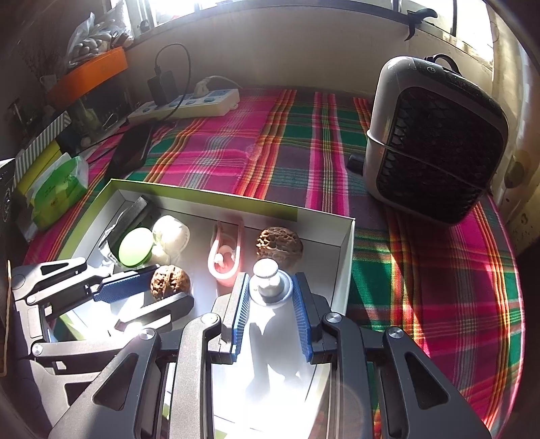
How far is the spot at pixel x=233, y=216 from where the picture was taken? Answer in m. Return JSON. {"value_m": 0.160}
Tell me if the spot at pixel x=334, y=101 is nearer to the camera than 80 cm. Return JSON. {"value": true}
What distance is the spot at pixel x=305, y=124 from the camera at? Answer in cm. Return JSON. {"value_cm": 26.8}
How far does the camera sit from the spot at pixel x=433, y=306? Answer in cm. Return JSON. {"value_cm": 11.5}
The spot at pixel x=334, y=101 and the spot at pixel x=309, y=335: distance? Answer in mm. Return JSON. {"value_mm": 387}
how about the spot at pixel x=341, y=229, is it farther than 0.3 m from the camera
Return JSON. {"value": false}
